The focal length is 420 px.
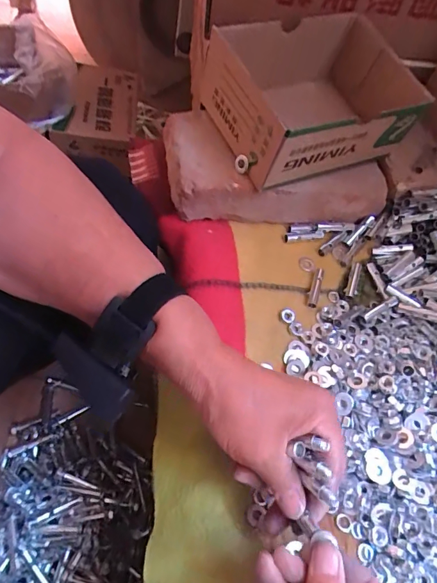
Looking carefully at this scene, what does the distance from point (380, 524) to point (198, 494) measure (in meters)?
0.14

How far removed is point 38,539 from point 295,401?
0.34 meters

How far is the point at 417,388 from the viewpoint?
362 millimetres

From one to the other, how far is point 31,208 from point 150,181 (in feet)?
0.67

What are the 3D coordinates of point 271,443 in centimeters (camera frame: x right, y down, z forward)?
(3.2, 9.1, 25.4)

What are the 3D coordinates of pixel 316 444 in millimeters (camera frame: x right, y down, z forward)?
(61, 96, 265)

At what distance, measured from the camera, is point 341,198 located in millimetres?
438

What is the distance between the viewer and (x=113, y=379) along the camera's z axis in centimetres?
29.7

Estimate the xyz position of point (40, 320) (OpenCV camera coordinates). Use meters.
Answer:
(-0.138, 0.022, 0.326)

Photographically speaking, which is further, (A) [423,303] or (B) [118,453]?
(B) [118,453]

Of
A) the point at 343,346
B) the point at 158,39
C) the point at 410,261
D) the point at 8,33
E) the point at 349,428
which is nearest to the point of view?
the point at 349,428

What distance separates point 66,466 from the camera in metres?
0.48

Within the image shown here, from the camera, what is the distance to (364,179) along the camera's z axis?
18.23 inches

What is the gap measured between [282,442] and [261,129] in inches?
9.96

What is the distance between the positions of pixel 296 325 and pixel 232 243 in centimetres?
10.3

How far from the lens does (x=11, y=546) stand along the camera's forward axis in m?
0.42

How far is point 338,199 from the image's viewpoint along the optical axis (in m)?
0.44

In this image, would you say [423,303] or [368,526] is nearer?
[368,526]

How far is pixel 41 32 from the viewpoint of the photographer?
62.6cm

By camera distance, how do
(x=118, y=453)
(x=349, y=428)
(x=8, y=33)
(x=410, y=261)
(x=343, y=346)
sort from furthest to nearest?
1. (x=8, y=33)
2. (x=118, y=453)
3. (x=410, y=261)
4. (x=343, y=346)
5. (x=349, y=428)

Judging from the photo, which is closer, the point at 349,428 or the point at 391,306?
the point at 349,428

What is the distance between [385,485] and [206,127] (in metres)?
0.36

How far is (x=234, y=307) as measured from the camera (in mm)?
383
